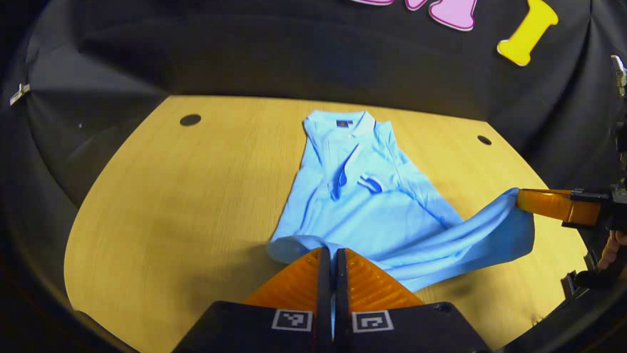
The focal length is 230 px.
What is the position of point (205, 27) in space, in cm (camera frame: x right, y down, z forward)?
(-23.6, -32.8, 33.6)

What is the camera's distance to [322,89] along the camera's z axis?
0.538 m

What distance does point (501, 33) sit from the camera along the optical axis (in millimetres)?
333

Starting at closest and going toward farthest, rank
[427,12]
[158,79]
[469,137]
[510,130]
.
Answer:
1. [427,12]
2. [158,79]
3. [469,137]
4. [510,130]

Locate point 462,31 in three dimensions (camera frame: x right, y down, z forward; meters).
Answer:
(0.347, -0.386, 0.353)

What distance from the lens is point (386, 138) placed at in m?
0.466

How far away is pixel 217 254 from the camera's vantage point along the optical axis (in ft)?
0.861

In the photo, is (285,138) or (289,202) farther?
(285,138)

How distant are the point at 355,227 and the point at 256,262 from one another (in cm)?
14.3

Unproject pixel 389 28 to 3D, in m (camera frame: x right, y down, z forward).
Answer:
(0.150, -0.350, 0.368)

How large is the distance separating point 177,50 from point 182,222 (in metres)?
0.411

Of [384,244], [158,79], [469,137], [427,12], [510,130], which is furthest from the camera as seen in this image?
[510,130]

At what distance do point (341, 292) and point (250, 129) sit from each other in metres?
0.432

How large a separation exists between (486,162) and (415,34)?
0.393 m

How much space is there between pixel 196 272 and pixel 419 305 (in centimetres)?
26.5

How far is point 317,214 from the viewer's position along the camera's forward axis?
323 mm

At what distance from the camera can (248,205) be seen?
0.327 m

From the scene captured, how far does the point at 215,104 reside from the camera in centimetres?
52.4

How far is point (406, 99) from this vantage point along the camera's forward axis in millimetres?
565

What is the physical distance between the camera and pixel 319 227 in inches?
12.12

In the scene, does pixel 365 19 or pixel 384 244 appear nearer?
pixel 384 244

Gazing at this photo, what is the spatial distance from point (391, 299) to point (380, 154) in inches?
14.74

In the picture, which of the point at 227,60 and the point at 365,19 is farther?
the point at 227,60
